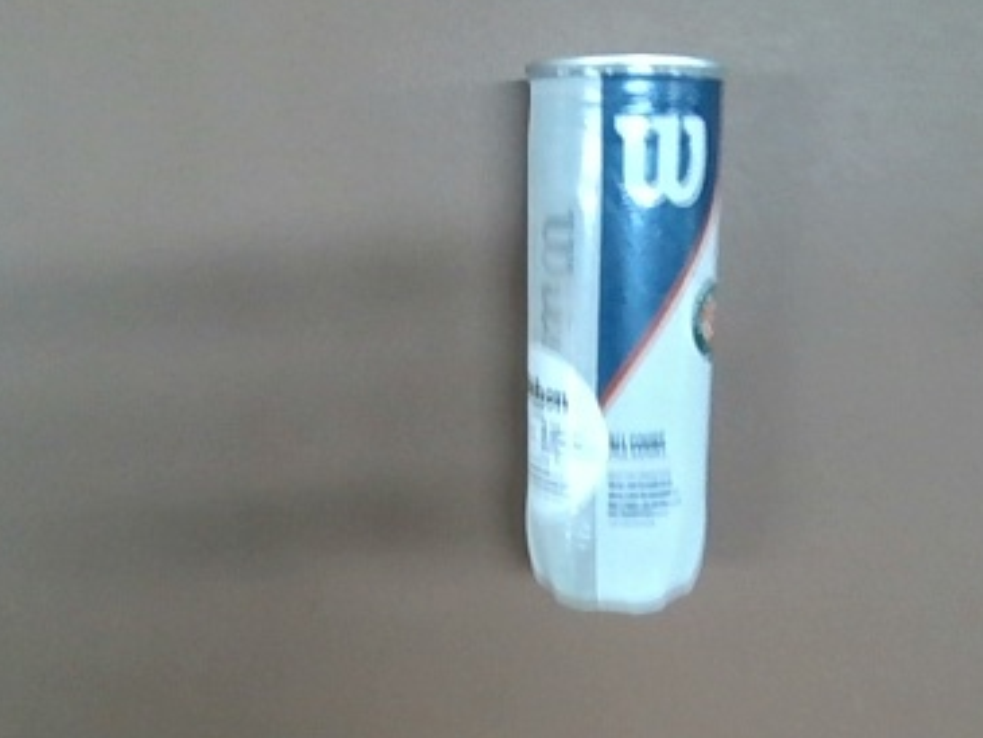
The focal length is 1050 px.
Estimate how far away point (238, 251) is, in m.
0.44
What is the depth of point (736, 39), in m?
0.42
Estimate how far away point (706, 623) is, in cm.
49.2
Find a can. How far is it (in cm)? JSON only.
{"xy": [623, 125], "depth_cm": 35.7}
